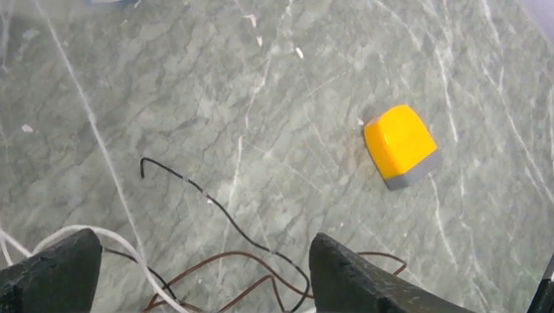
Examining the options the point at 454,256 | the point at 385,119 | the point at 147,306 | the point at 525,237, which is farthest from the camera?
the point at 525,237

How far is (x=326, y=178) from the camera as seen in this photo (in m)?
0.300

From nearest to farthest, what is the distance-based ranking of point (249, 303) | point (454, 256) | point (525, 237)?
point (249, 303) < point (454, 256) < point (525, 237)

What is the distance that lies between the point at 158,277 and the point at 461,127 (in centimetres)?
28.2

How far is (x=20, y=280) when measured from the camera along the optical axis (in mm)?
87

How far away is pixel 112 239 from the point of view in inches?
8.62

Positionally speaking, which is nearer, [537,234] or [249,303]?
[249,303]

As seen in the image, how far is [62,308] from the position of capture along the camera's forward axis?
10.4cm

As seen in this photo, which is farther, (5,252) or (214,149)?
(214,149)

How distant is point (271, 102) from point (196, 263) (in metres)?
0.118

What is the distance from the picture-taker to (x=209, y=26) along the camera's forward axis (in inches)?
11.16

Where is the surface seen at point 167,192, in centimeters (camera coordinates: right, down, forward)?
(-6.3, 2.1, 24.1)

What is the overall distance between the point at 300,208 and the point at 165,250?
95 mm

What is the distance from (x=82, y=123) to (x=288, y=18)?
0.167 metres

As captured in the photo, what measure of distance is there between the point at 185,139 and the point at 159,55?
0.180 ft

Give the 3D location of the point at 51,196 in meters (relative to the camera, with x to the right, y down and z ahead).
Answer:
(-0.117, 0.020, 0.209)

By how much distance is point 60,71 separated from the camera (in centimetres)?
22.8

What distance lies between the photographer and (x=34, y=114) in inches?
8.47

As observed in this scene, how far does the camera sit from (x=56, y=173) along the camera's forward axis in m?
0.213

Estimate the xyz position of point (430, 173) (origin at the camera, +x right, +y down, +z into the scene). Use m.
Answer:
(0.117, 0.014, 0.350)

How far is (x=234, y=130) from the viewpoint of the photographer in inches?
10.75

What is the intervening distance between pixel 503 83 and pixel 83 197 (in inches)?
15.04
